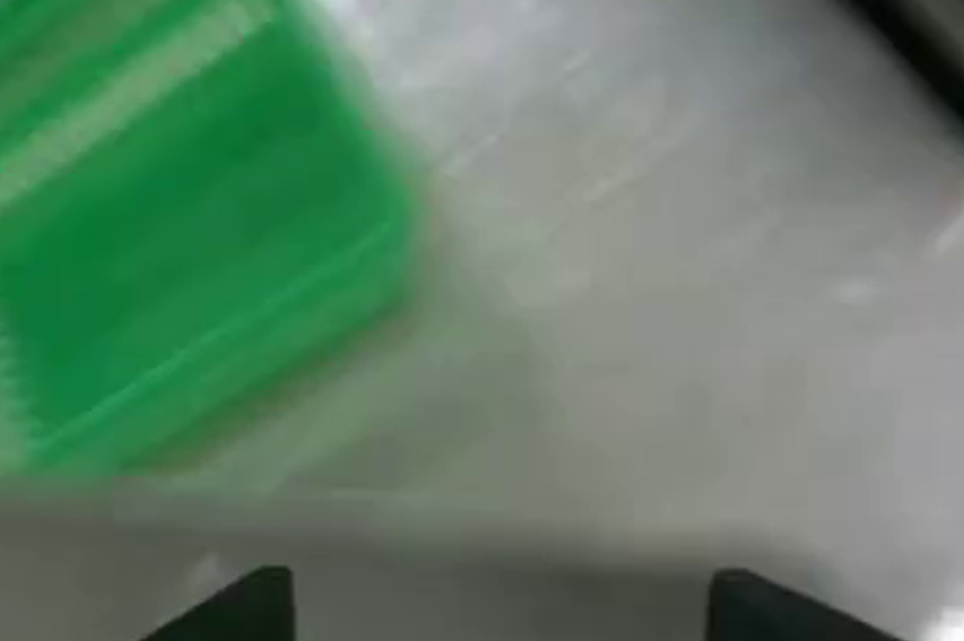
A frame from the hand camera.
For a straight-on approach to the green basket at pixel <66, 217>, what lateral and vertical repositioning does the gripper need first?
4.9 inches to the left, then 1.2 inches up
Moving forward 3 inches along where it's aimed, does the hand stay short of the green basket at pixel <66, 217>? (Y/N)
Y
